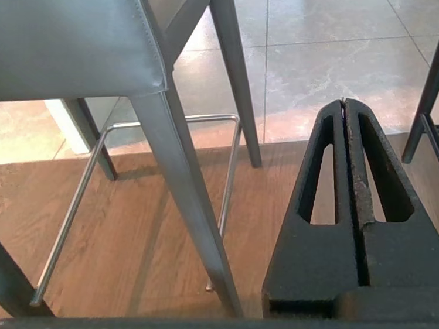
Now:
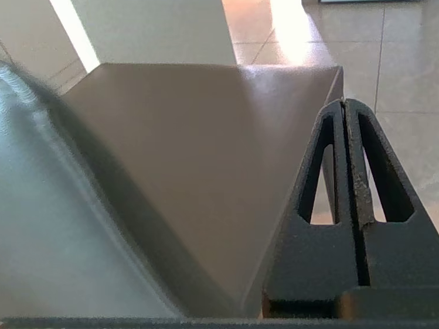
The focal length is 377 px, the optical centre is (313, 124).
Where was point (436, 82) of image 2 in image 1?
[318, 21]
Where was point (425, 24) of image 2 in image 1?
out of view
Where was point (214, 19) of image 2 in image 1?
out of view
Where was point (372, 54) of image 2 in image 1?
[261, 4]
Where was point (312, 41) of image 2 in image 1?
out of view
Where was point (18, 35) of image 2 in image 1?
out of view
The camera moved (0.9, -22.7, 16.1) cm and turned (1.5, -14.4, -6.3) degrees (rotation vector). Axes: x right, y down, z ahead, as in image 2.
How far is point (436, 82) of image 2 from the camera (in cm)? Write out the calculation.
Match in image 1: (318, 21)
Lens distortion: small
With the camera's turn undone = (318, 21) rotated by (-1.5, 14.4, 6.3) degrees = (426, 34)
Parallax in y = 34 - 82 = -48 px
Pixels from centre = 34 - 124 = -90 px
Depth = (focal length * move down - pixels from centre * move ahead) / parallax = (377 * (-22.7) - (-90) * 16.1) / (-48) = (-8557.9 - (-1449)) / (-48) = -7108.9 / (-48) = 148.1 cm
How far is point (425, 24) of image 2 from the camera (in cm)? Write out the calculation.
Match in image 1: out of view, so can't triangulate
Depth by eye ≈ 190.8 cm
